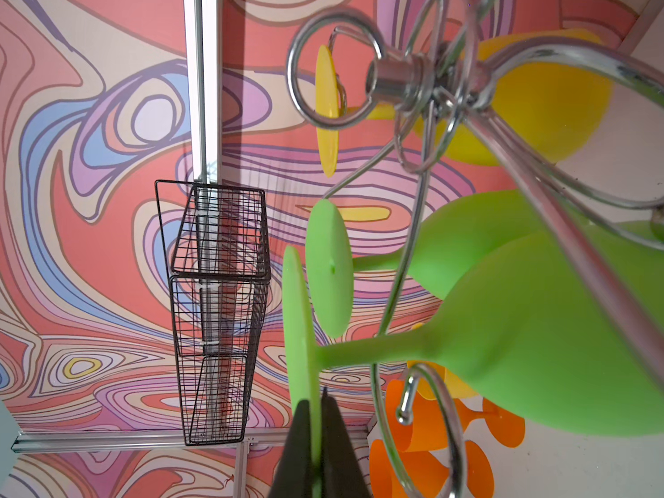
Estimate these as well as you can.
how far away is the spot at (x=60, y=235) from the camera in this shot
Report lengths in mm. 438 millimeters
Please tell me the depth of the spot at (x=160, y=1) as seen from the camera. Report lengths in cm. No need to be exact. 29 centimeters
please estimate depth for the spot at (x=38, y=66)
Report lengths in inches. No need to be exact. 12 inches
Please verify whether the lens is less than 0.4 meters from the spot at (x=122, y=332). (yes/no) no
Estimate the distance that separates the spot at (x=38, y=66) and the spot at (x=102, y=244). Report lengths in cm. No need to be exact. 24 centimeters
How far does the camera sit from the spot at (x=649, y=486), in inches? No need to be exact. 12 inches
